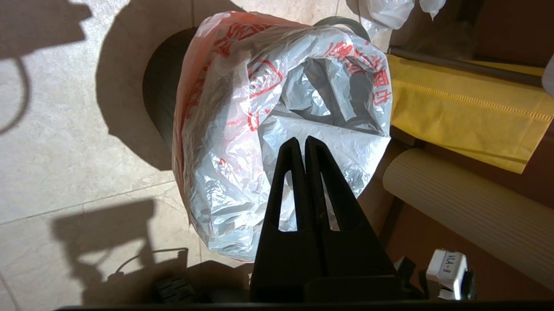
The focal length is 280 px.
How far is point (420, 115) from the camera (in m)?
0.618
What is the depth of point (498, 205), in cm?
63.7
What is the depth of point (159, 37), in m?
0.400
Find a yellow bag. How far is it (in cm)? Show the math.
Location: (479, 115)
Opposite edges: (455, 151), (473, 74)
Size in pixels = √((473 − 455)² + (151 − 74)²) = 79 px
Real size ≈ 15.8 cm
Depth = focal length × real size ÷ size in pixels = 280 × 15.8 ÷ 79 = 56.0 cm
